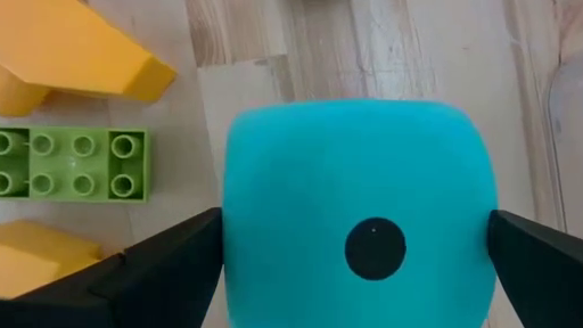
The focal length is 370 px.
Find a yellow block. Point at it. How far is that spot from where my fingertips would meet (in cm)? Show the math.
Where the fingertips would meet: at (361, 223), depth: about 10.9 cm
Yellow block: at (30, 26), depth: about 14.1 cm
Forward = object depth - fingertip depth = 14.1 - 10.9 = 3.2 cm
Right of the fingertips: about -12.4 cm
Down from the fingertips: about -7.0 cm
Total distance = sqrt(forward^2 + right^2 + down^2) = sqrt(3.2^2 + (-12.4)^2 + (-7.0)^2) = 14.6 cm
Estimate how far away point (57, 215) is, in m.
0.173
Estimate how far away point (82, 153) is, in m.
0.153
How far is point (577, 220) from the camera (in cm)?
19.1
